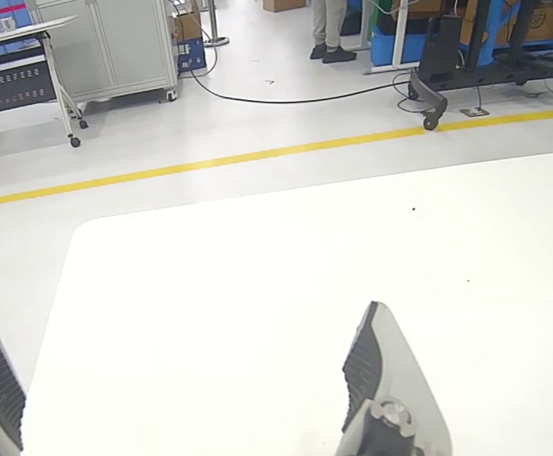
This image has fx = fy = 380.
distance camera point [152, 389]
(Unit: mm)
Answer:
289 mm
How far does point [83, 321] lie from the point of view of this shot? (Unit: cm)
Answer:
34.3 cm
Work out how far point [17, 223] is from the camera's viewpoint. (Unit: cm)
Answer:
168.1 cm
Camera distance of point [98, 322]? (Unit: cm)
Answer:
34.2 cm
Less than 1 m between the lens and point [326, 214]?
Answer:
yep
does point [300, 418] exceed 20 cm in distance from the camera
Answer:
yep
